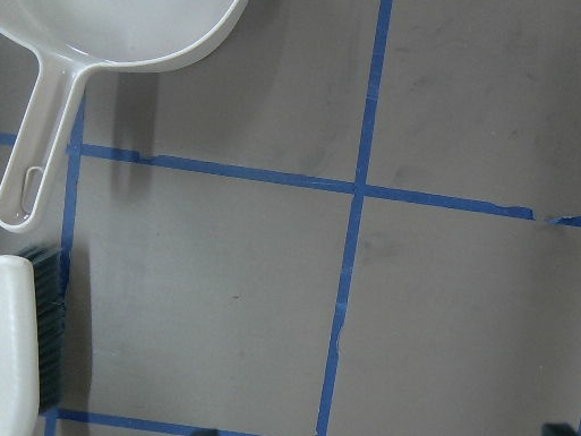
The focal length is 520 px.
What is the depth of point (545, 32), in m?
0.435
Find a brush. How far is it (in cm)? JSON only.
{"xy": [25, 304], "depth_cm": 40.5}
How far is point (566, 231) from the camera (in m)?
0.455
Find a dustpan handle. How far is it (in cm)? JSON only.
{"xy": [40, 146], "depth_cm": 40.4}
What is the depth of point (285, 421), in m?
0.474
